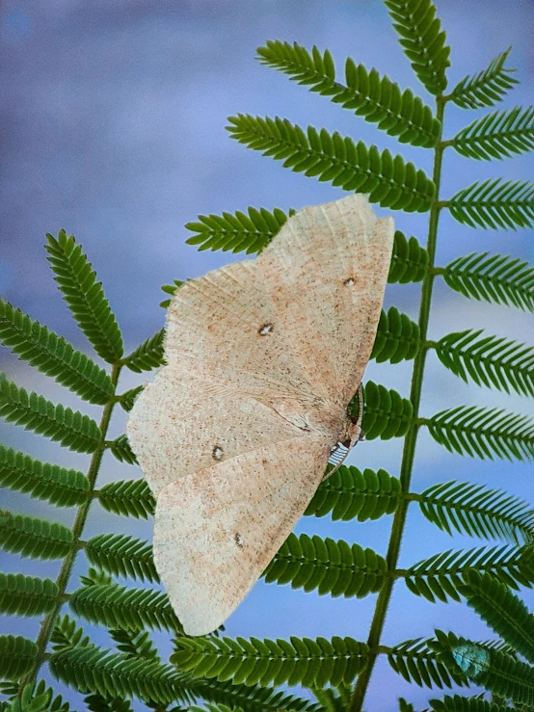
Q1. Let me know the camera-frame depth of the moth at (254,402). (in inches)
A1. 2.9 inches

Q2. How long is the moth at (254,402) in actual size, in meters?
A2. 0.028 meters

